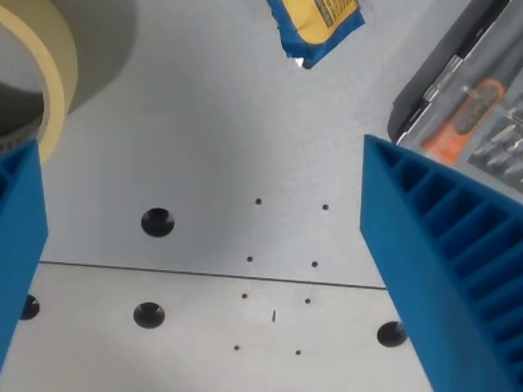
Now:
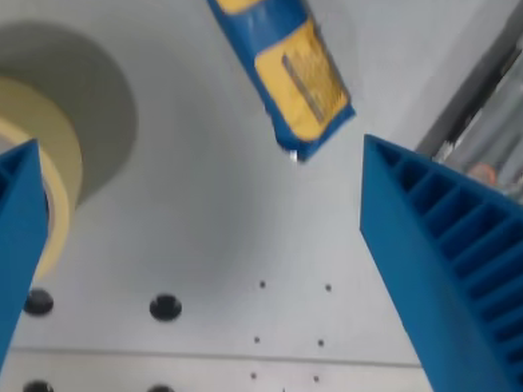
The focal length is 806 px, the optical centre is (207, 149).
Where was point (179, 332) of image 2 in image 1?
[171, 248]
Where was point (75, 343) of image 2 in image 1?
[64, 256]
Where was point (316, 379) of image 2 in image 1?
[307, 301]
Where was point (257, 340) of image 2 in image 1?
[250, 259]
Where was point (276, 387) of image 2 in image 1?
[266, 308]
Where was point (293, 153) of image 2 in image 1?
[299, 59]
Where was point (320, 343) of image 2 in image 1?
[314, 264]
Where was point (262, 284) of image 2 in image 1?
[258, 202]
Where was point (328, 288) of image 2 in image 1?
[325, 207]
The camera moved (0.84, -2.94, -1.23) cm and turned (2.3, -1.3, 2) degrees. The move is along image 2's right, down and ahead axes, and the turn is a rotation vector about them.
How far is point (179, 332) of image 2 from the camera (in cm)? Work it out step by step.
Same point in image 1: (171, 248)
Lens distortion: small
Without the rotation = (171, 248) rotated by (-2.3, 1.3, -2) degrees = (193, 282)
Parallax in y = 282 − 332 = -50 px
Pixels from centre = 282 − 149 = 133 px
Depth = (focal length × move down − pixels from centre × move ahead) / parallax = (806 × (-2.94) − 133 × (-1.23)) / (-50) = (-2369.64 − (-163.59)) / (-50) = -2206.05 / (-50) = 44.1 cm
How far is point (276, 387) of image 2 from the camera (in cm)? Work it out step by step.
Same point in image 1: (266, 308)
Lens distortion: small
Without the rotation = (266, 308) rotated by (-2.3, 1.3, -2) degrees = (291, 340)
Parallax in y = 340 − 387 = -47 px
Pixels from centre = 340 − 149 = 191 px
Depth = (focal length × move down − pixels from centre × move ahead) / parallax = (806 × (-2.94) − 191 × (-1.23)) / (-47) = (-2369.64 − (-234.93)) / (-47) = -2134.71 / (-47) = 45.4 cm
